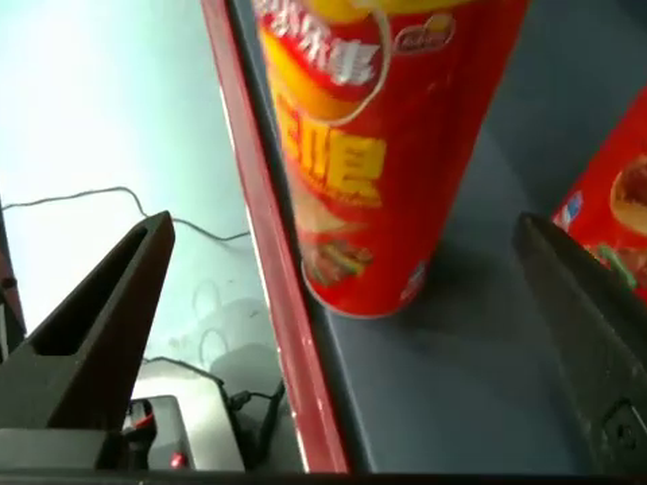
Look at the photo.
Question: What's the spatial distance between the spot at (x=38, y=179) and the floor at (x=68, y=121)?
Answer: 0.8 ft

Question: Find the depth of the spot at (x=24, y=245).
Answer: 4.2 ft

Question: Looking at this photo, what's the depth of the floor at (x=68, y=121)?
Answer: 5.0 ft

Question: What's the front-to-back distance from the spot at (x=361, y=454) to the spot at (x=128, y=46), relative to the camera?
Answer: 4.8 ft

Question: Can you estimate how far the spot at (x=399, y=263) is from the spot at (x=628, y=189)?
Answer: 0.3 ft

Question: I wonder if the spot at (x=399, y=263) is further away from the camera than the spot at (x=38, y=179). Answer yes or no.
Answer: no

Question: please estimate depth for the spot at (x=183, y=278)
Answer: 4.1 ft

